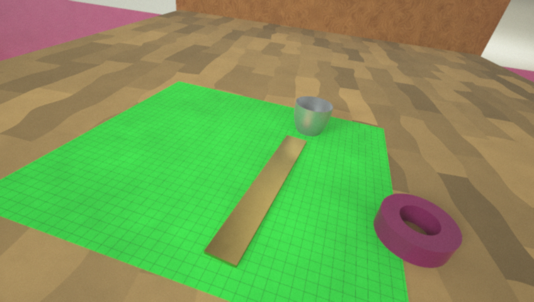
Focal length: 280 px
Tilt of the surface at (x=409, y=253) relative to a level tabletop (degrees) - 90°
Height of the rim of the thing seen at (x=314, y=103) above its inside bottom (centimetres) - 4 centimeters
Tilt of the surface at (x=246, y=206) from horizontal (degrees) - 0°
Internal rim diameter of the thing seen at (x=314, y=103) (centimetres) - 5 centimeters
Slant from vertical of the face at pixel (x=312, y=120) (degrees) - 5°
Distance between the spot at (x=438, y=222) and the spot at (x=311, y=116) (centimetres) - 17 centimeters
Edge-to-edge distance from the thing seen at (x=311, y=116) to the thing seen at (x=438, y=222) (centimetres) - 13 centimeters
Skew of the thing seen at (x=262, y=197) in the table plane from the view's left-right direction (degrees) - 68°
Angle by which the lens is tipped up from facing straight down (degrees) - 56°
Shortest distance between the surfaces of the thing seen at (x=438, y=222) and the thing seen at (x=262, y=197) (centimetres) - 9 centimeters
